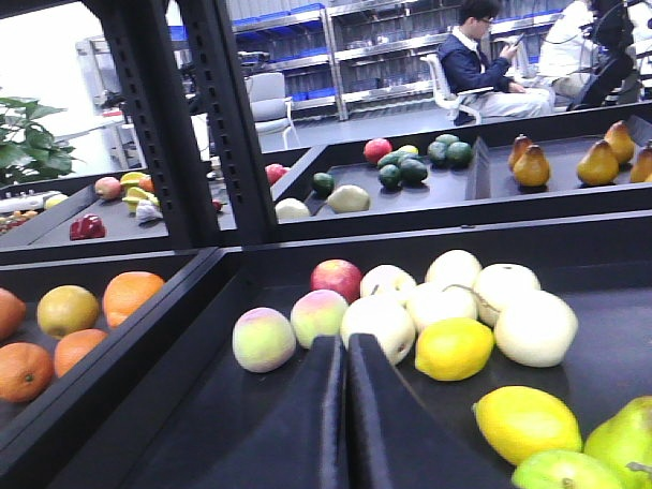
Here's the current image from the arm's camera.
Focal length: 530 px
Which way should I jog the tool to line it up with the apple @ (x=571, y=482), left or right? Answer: right
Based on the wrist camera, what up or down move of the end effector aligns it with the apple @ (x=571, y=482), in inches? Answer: down: 7.9 inches
